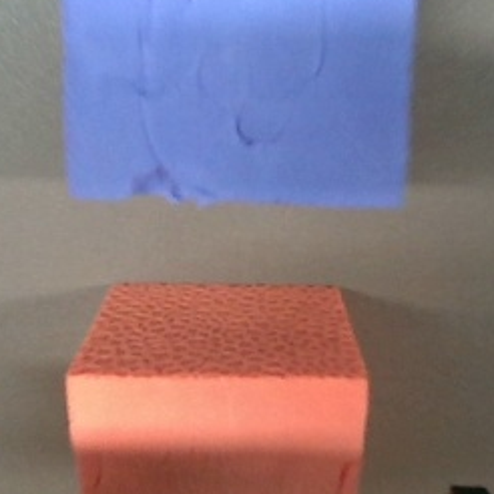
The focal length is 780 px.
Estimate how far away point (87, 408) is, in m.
0.15
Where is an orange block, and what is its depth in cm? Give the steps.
Position in the image: (217, 398)
Endpoints: (79, 467), (360, 467)
Apparent span = 360 - 79 = 281 px
Physical span ≈ 5.5 cm
Distance = focal length · physical span / apparent span = 780 · 5.5 / 281 = 15.3 cm
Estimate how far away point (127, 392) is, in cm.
14.8
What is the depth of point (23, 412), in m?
0.22
